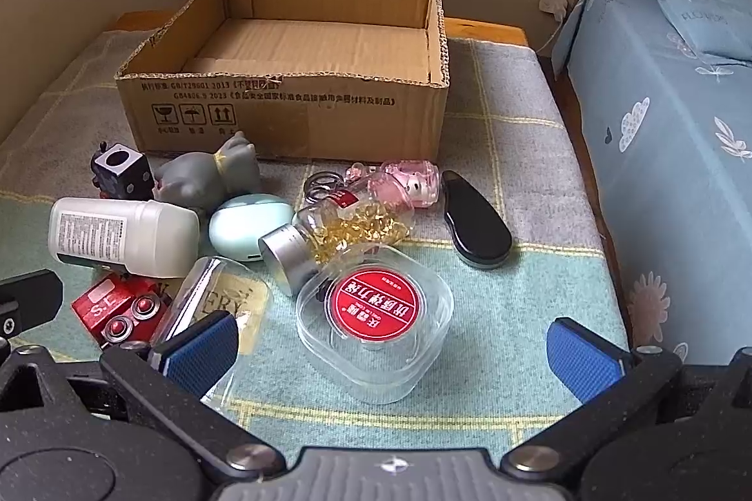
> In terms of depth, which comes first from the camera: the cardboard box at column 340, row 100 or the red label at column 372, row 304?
the red label
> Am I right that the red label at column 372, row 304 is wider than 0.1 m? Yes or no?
no
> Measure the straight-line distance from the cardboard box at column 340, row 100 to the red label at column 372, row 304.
0.154 m
